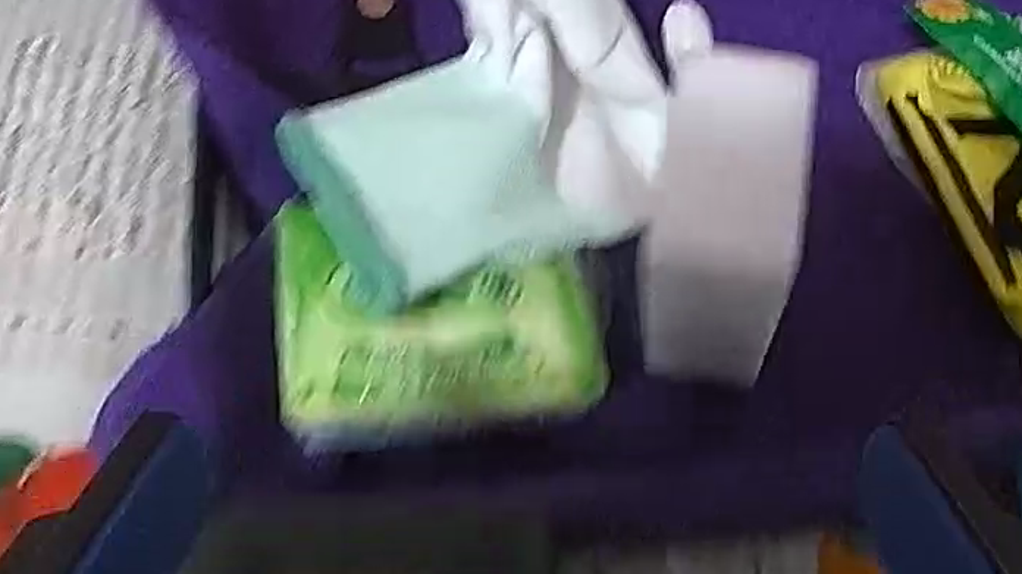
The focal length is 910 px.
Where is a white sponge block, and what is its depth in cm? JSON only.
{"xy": [724, 215], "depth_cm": 18.2}
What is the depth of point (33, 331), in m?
0.213
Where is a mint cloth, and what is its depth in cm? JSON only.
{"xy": [416, 185], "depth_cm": 21.1}
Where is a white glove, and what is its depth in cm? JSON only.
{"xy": [566, 52], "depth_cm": 24.7}
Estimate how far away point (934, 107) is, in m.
0.279
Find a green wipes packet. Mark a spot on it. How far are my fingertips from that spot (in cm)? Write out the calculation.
Where the fingertips would meet: at (533, 412), depth ≈ 13.1 cm
Green wipes packet: at (433, 347), depth ≈ 20.1 cm
Forward = object depth - fingertip depth = 20.1 - 13.1 = 7.0 cm
Right of the fingertips ≈ -2.3 cm
Down from the fingertips ≈ 0.4 cm
Distance = √(forward² + right² + down²) = √(7.0² + (-2.3)² + 0.4²) = 7.4 cm
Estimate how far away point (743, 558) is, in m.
0.216
